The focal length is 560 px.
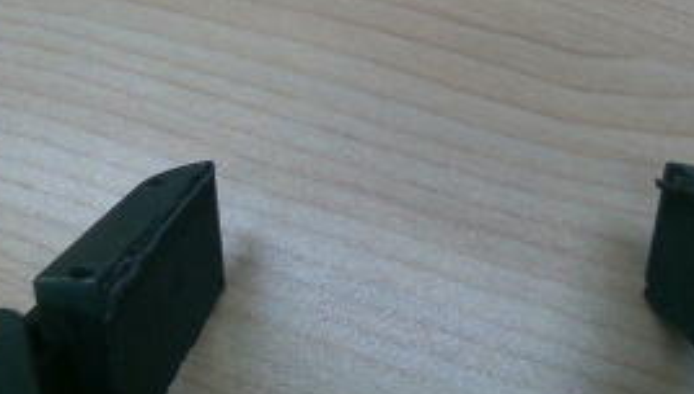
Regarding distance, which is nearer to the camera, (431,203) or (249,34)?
(431,203)

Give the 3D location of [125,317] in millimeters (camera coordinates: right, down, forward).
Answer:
(-24, 13, 63)

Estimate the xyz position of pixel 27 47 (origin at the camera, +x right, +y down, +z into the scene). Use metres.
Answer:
(-0.073, -0.034, 0.132)

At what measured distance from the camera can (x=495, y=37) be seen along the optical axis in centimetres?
12.5

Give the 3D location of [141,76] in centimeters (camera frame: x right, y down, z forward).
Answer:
(-4.5, -2.7, 12.6)

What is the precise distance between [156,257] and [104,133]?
62mm

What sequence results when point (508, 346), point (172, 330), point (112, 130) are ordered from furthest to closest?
point (112, 130) → point (508, 346) → point (172, 330)

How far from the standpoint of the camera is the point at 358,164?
0.374ft

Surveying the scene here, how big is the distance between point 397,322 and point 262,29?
0.073 m

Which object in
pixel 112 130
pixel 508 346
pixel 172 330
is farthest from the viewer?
pixel 112 130

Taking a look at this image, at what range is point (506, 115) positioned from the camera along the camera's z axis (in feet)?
0.381

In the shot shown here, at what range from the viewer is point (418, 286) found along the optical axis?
10.3cm

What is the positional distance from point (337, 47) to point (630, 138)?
66 mm

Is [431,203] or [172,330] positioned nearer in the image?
[172,330]

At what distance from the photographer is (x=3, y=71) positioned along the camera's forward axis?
129 mm

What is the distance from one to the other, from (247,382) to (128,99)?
0.215 ft

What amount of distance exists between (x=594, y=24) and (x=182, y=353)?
0.110 meters

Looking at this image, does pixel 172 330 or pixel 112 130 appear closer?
pixel 172 330

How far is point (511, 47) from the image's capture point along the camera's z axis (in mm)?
123

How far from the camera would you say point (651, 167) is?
4.29 inches

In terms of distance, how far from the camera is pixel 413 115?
0.118 metres

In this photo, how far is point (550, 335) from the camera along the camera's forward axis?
98 mm

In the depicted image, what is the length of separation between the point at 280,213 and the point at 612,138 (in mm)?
69
